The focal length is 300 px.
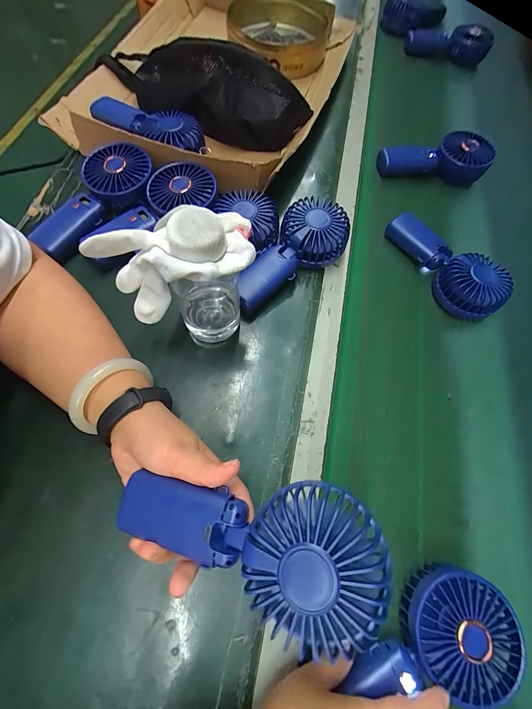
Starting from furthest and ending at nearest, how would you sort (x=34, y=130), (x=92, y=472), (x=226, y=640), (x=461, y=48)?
(x=34, y=130) → (x=461, y=48) → (x=92, y=472) → (x=226, y=640)

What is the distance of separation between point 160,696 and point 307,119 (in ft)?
2.275

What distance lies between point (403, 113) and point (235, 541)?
1.093 meters

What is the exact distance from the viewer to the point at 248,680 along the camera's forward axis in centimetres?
23.5

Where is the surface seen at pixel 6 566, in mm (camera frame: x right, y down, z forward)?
(-222, 181, 252)

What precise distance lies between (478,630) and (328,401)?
21.7 centimetres

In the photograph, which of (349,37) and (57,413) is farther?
(349,37)

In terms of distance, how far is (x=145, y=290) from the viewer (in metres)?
0.265

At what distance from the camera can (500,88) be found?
750 mm

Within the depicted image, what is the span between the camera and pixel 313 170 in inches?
18.62

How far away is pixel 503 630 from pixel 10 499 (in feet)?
1.439

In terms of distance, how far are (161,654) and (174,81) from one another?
26.28 inches

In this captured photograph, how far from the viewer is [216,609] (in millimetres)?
251

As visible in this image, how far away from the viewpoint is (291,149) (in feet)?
1.339

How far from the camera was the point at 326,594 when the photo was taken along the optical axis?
15.9cm

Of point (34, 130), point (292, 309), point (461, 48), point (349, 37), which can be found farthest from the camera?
point (34, 130)

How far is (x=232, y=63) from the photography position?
15.85 inches

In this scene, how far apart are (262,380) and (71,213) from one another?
0.316 meters

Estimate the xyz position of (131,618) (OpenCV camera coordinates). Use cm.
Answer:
(-11.1, 21.9, 24.5)

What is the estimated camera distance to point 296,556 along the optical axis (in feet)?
0.549

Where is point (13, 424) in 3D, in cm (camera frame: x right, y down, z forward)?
(-25.0, 6.9, 29.3)

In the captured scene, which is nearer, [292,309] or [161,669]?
[161,669]

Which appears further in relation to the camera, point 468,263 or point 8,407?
point 468,263
